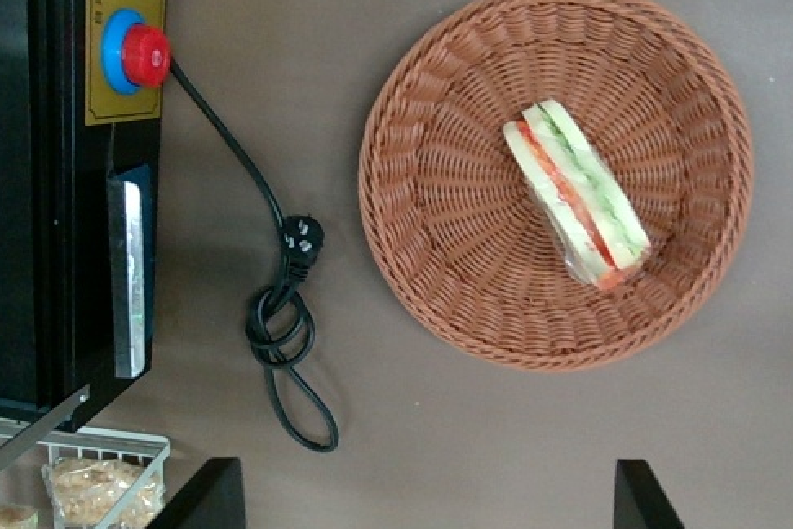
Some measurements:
> Compared with the left side of the image, does the right side show less or more of the sandwich?
more
> Would packing the sandwich away shrink the tally of items right of the gripper in the camera's view?
yes
